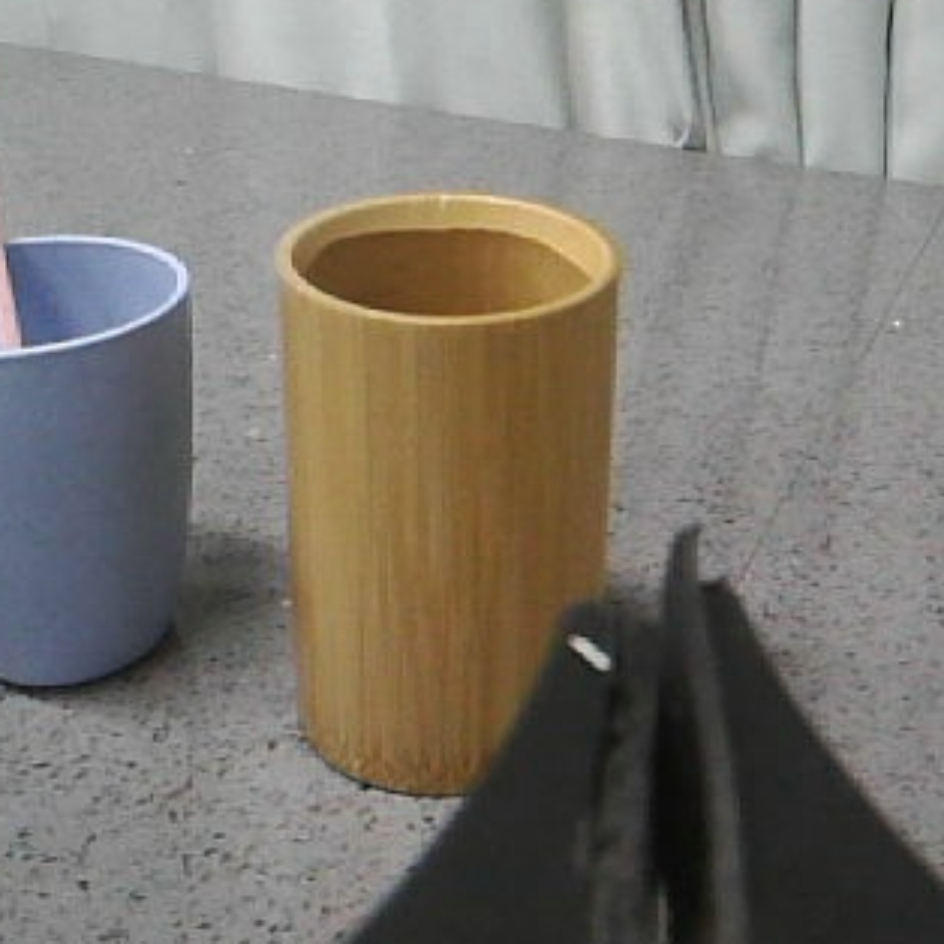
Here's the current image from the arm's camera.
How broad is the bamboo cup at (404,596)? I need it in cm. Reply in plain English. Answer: In reality, the bamboo cup at (404,596) is 7.6 cm wide.
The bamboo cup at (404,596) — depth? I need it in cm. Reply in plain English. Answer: The distance from the camera to the bamboo cup at (404,596) is 34.2 cm.
